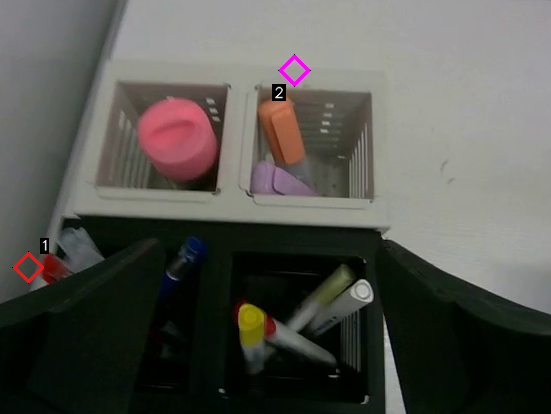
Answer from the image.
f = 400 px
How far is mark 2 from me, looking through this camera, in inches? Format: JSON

{"value_in": 10.3}

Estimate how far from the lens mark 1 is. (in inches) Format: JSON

{"value_in": 18.0}

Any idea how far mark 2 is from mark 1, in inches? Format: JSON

{"value_in": 15.3}

